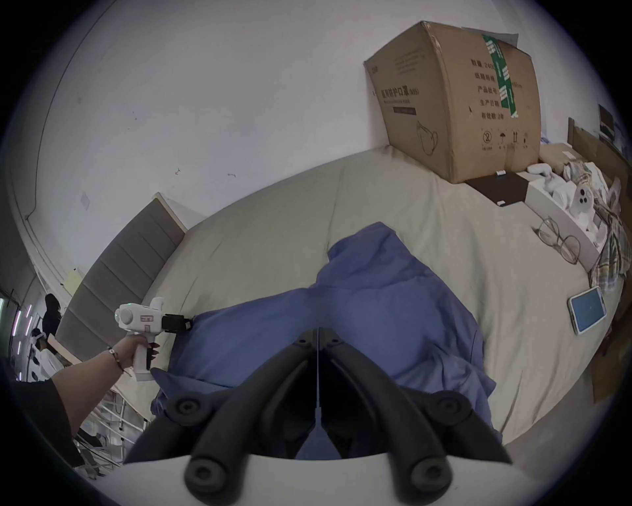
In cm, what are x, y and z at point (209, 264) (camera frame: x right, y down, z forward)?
(-38.5, 4.0, 61.0)

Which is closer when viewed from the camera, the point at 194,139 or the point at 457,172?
the point at 457,172

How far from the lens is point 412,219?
395 millimetres

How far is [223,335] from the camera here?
0.340 metres

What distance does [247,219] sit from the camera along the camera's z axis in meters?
0.758

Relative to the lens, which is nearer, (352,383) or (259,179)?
(352,383)

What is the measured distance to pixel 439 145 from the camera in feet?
1.416

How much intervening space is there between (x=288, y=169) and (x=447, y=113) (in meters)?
0.843

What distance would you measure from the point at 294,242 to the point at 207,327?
1.017ft

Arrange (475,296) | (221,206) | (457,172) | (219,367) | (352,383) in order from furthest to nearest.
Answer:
(221,206) → (457,172) → (219,367) → (475,296) → (352,383)

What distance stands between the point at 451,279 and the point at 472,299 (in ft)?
0.168

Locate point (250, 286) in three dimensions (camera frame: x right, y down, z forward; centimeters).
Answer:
(-16.1, 8.2, 43.5)

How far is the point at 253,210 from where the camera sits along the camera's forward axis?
806mm

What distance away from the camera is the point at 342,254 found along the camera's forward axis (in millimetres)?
377

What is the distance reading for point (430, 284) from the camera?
0.863ft

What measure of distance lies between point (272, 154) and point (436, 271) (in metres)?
0.971

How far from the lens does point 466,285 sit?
24.0 cm

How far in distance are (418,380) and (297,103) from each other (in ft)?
3.599

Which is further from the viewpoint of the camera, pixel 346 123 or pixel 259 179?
pixel 259 179

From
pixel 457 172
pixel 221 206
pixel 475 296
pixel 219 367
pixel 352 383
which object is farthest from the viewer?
pixel 221 206

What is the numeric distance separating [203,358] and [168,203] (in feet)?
4.110

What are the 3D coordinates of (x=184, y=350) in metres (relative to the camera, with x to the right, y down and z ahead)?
(-0.316, 0.235, 0.338)

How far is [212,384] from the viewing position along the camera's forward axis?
0.835 ft
